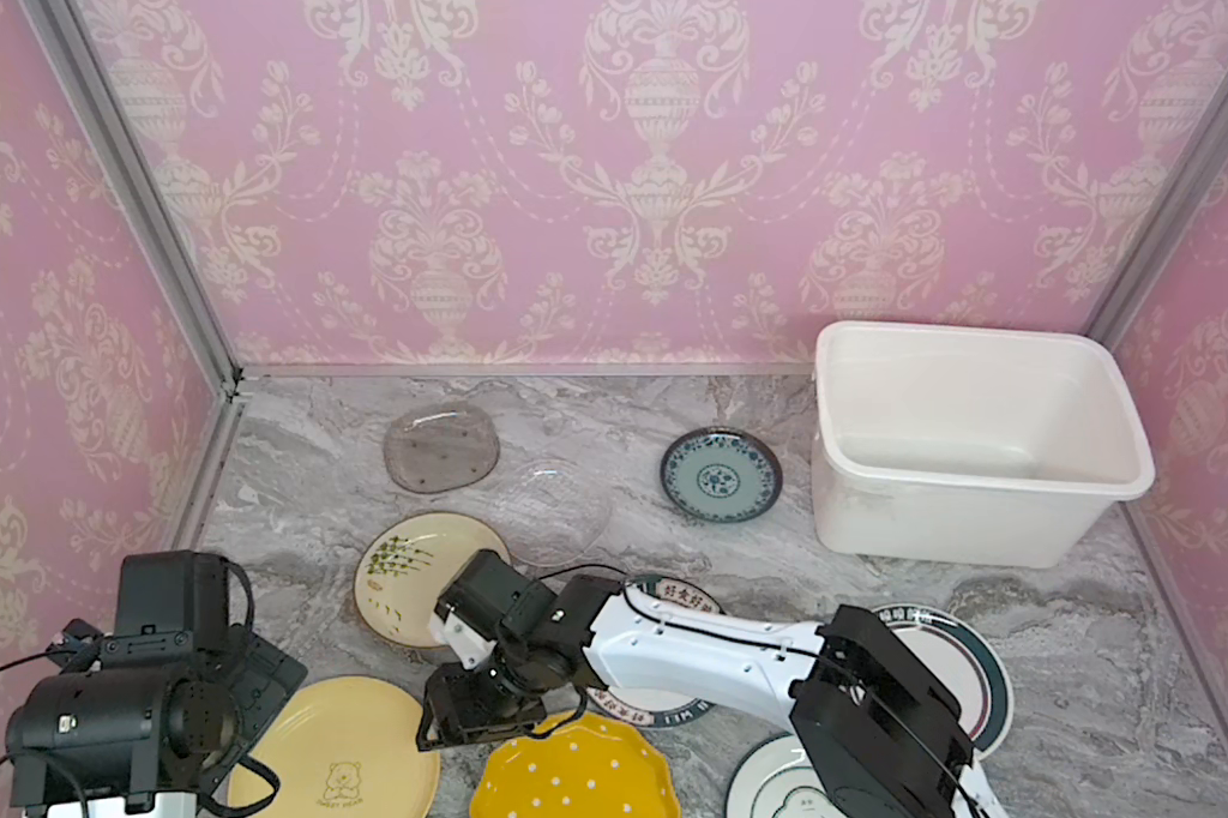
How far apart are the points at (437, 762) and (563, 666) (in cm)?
26.7
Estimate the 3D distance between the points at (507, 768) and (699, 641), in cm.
35.7
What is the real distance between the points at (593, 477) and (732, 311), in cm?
30.2
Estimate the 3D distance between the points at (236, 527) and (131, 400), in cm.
19.1
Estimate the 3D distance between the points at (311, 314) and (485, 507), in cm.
37.5
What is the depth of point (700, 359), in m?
1.266
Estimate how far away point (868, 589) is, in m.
1.021
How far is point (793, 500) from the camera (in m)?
1.096
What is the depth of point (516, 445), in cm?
115.7
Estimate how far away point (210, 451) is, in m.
1.212
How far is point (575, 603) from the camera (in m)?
0.694
